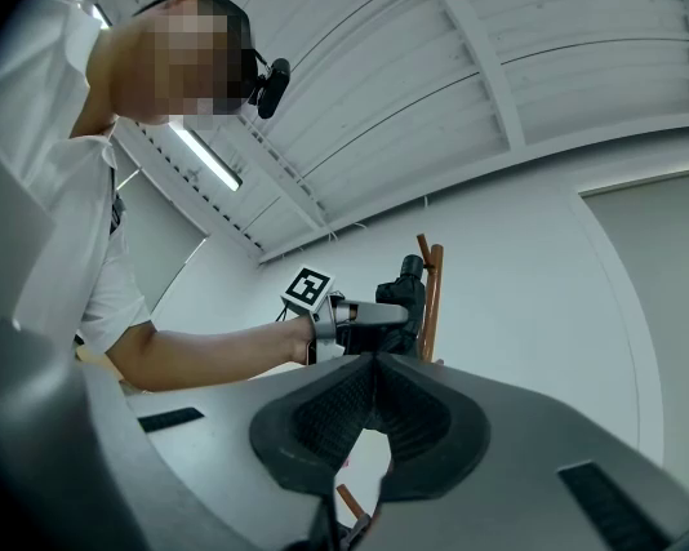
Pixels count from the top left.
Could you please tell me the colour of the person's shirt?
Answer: White
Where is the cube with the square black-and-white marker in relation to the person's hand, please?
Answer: The marker cube is next to the person's hand, just above the wrist.
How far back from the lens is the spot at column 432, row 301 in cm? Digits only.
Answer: 38.7
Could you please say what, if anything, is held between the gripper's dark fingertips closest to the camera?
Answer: Nothing that can be seen
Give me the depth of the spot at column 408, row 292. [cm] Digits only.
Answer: 29.5
